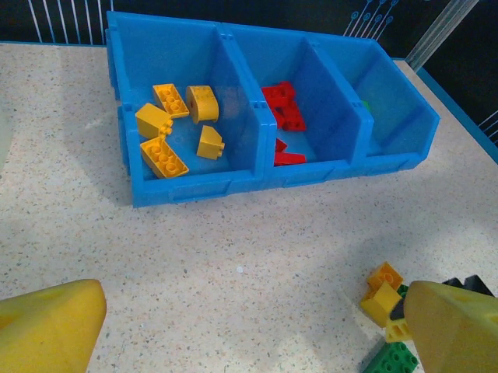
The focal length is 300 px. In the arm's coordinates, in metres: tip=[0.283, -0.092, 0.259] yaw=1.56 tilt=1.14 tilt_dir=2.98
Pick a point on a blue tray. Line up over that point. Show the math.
Blue tray: at (348, 140)
Going straight down, the gripper lands at: (174, 371)
Gap right in the picture: about 0.194 m
Gap up in the picture: about 0.283 m
Picture right, in the arm's axes = (cos(yaw), sin(yaw)) = (cos(1.56), sin(1.56)) = (0.011, 1.000)
Picture up, in the arm's axes = (-sin(yaw), cos(yaw)) = (-1.000, 0.011)
Move = gap right * picture right + gap up * picture up = 0.194 * (0.011, 1.000) + 0.283 * (-1.000, 0.011) = (-0.281, 0.197) m
Goal = tip + move = (0.283, -0.092) + (-0.281, 0.197) = (0.002, 0.105) m
Distance to move = sqrt((-0.281)^2 + 0.197^2) = 0.343 m
Lined up before moving (within 0.02 m)? 0.343 >= 0.02, so no
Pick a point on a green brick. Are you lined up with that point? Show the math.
Green brick: at (394, 357)
Going straight down, the gripper lands at: (174, 371)
Gap right in the picture: about 0.238 m
Gap up in the picture: about 0.019 m
Picture right, in the arm's axes = (cos(yaw), sin(yaw)) = (cos(1.56), sin(1.56)) = (0.011, 1.000)
Picture up, in the arm's axes = (-sin(yaw), cos(yaw)) = (-1.000, 0.011)
Move = gap right * picture right + gap up * picture up = 0.238 * (0.011, 1.000) + 0.019 * (-1.000, 0.011) = (-0.016, 0.238) m
Goal = tip + move = (0.283, -0.092) + (-0.016, 0.238) = (0.267, 0.146) m
Distance to move = sqrt((-0.016)^2 + 0.238^2) = 0.239 m
Lined up (within 0.02 m)? 0.239 >= 0.02, so no
